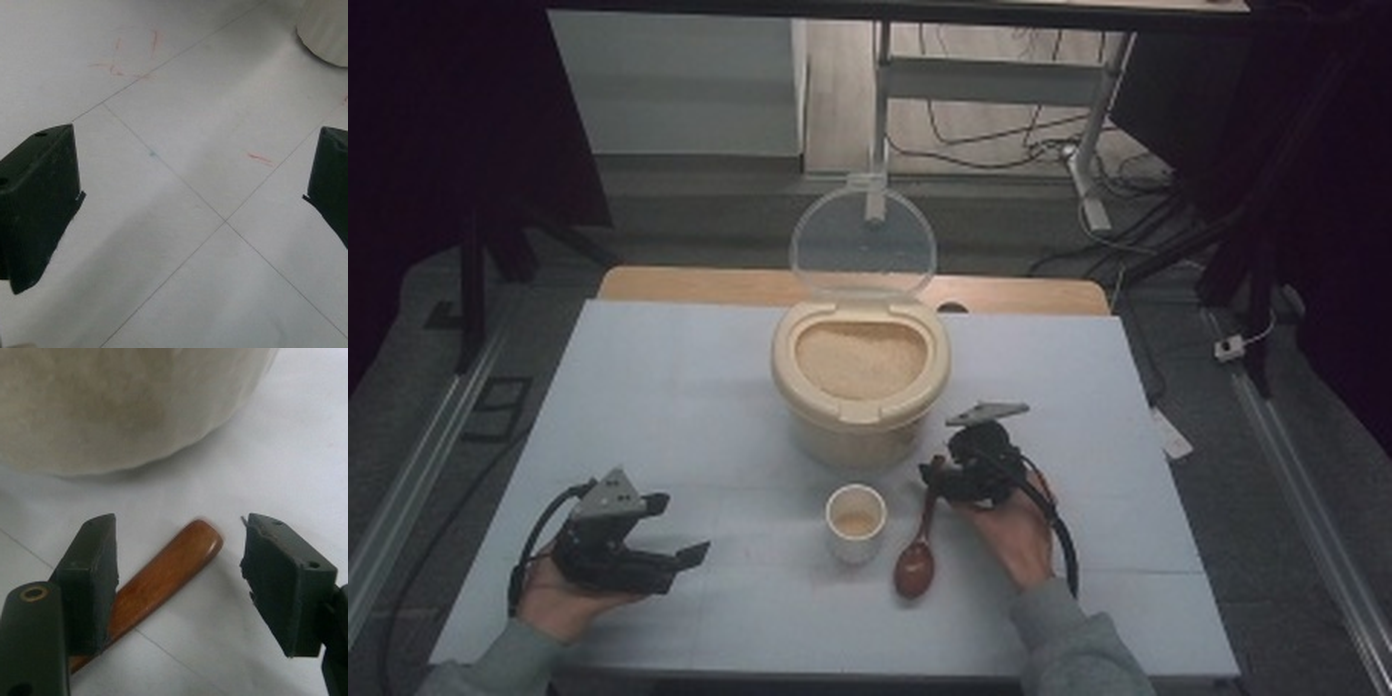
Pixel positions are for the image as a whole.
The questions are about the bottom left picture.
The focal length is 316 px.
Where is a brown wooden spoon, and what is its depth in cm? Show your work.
Location: (158, 580)
Edge pixels: (141, 568), (169, 596)
Size in pixels = √((169 − 141)² + (596 − 568)²) = 40 px
Real size ≈ 1.4 cm
Distance from the camera = focal length × real size / size in pixels = 316 × 1.4 / 40 = 11.1 cm
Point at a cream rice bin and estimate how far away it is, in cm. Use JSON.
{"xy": [79, 406], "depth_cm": 8.2}
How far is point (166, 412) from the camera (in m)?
0.095
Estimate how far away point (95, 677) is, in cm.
10.8
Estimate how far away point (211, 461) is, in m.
0.140
